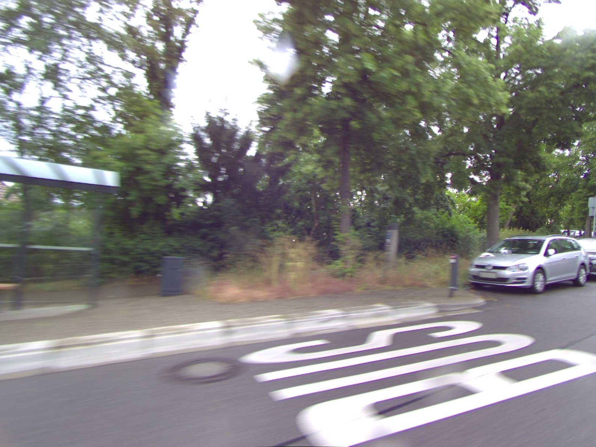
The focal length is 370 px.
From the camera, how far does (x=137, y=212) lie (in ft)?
36.5

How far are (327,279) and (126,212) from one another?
6.71 meters

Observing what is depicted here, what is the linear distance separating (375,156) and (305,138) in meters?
3.23

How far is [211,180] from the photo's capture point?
1198cm

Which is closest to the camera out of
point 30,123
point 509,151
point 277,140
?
point 277,140

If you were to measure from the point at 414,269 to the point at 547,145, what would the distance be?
366 inches

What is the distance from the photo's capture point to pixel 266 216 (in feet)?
44.8

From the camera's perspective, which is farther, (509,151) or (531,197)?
(531,197)

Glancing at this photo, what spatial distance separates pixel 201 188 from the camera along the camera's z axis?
1174 cm

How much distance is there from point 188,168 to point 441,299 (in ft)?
24.8

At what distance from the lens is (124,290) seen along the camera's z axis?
9.96 m

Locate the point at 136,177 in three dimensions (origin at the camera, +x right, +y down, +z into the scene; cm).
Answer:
(-516, -140, 1177)

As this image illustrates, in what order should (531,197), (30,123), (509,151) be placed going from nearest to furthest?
(30,123), (509,151), (531,197)

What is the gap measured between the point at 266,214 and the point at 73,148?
248 inches

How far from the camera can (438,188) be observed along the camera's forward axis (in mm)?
20792

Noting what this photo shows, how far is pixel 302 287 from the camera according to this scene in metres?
8.12

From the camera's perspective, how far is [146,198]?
1131 centimetres

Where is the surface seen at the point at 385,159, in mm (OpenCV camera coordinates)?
(2759, -1932, 11559)

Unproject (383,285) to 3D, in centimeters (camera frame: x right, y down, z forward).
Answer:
(204, 144, 876)

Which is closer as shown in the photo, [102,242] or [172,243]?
[102,242]

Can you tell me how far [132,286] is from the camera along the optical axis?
9356mm

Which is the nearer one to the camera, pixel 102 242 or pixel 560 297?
pixel 560 297

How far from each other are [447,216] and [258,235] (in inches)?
534
